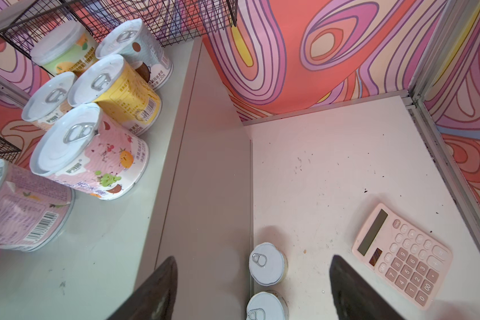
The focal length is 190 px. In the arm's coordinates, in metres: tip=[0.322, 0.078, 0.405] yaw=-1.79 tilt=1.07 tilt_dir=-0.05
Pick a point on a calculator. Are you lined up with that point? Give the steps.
Calculator: at (406, 256)
Spot straight below the gripper: (302, 284)
Gap right in the image ≈ 0.204 m
Gap up in the image ≈ 0.037 m
Image right, in the arm's axes = (cos(yaw), sin(yaw)) = (cos(-1.79), sin(-1.79)) = (-0.217, -0.976)
Image up, in the arm's axes = (-sin(yaw), cos(yaw)) = (0.976, -0.217)
Move = gap right × image right + gap up × image up = 0.204 × (-0.217, -0.976) + 0.037 × (0.976, -0.217) = (-0.008, -0.207) m
Target = tip + move = (0.322, 0.078) + (-0.008, -0.207) = (0.314, -0.129) m
Length of the move = √((-0.008)² + (-0.207)²) = 0.207 m
Lined up (within 0.02 m)? 0.207 ≥ 0.02, so no
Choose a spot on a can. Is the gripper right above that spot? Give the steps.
Can: at (112, 85)
Spot straight below the gripper: (302, 284)
Gap right in the image ≈ -0.143 m
Gap up in the image ≈ 0.162 m
Image right, in the arm's axes = (cos(yaw), sin(yaw)) = (cos(-1.79), sin(-1.79)) = (-0.217, -0.976)
Image up, in the arm's axes = (-sin(yaw), cos(yaw)) = (0.976, -0.217)
Move = gap right × image right + gap up × image up = -0.143 × (-0.217, -0.976) + 0.162 × (0.976, -0.217) = (0.189, 0.104) m
Target = tip + move = (0.322, 0.078) + (0.189, 0.104) = (0.511, 0.182) m
Length of the move = √(0.189² + 0.104²) = 0.216 m
Lined up (within 0.02 m)? 0.216 ≥ 0.02, so no
